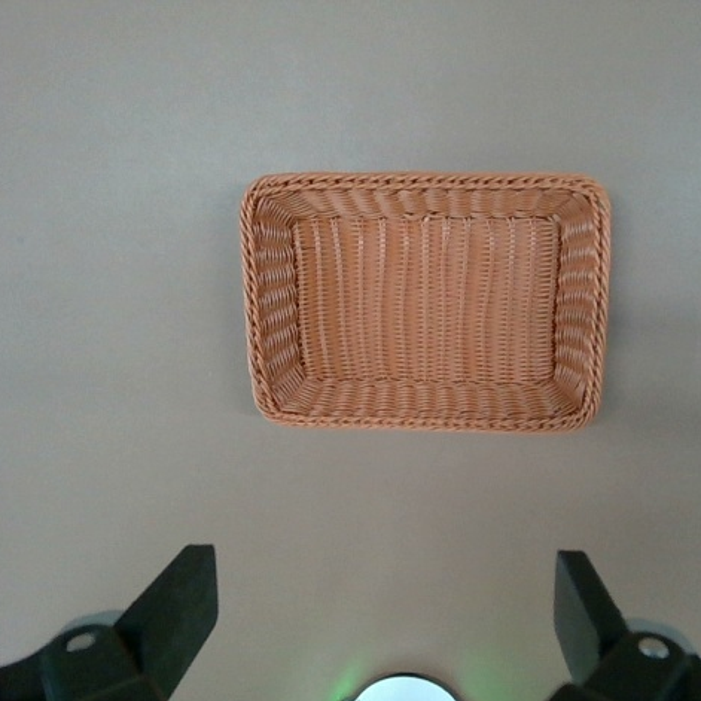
> Looking at the picture, what's the actual width of the basket?
24.1 cm
> Need to know how long the basket is before moving on.
34.4 cm
> How far away from the viewer does the basket sit?
61.1 cm
